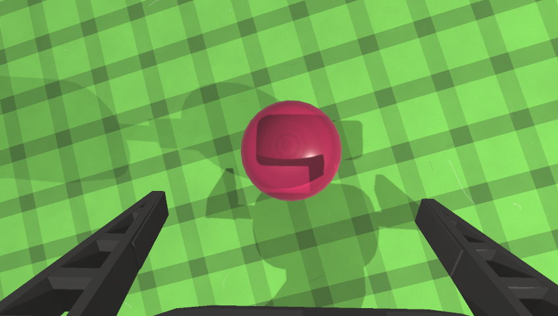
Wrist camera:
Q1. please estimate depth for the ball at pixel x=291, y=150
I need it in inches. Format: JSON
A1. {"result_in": 6.3}

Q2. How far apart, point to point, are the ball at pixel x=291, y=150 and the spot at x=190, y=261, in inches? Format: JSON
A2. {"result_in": 5.3}

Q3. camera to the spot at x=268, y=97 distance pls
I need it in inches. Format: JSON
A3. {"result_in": 9.1}

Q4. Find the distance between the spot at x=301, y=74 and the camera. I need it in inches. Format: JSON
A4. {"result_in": 9.1}

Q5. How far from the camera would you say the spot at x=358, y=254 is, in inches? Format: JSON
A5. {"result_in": 8.5}

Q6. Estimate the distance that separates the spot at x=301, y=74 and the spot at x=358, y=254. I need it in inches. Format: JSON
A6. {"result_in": 5.8}

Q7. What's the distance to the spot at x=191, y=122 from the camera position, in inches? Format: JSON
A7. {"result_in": 9.3}

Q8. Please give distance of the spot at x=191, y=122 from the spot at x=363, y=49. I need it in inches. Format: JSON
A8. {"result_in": 5.9}

